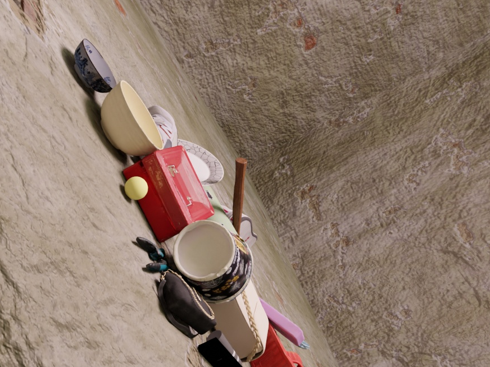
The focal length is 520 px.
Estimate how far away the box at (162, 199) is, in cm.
97.0
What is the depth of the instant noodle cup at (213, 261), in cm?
88.5
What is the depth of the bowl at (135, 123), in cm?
97.6
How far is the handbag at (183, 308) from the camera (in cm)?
81.7
